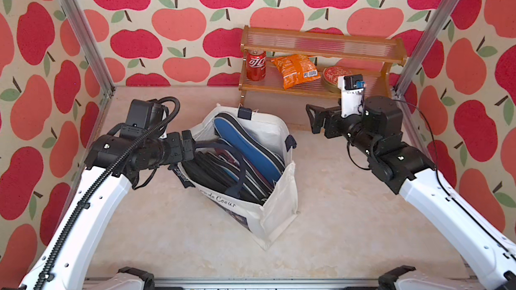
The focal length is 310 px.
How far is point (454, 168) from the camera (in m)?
0.959
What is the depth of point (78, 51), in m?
1.073
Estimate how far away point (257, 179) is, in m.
0.818
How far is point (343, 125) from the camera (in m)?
0.667
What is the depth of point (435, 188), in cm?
50.0
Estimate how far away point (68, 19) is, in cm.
99.2
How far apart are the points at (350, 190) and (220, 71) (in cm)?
64.6
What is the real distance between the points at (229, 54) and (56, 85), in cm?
58.8
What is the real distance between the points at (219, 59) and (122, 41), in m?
0.359
